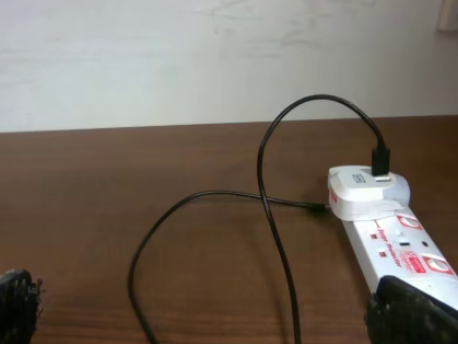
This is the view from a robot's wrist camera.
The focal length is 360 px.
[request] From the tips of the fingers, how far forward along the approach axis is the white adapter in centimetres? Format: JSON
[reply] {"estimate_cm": 17.2}
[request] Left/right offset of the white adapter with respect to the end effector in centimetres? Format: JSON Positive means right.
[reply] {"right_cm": 16.1}
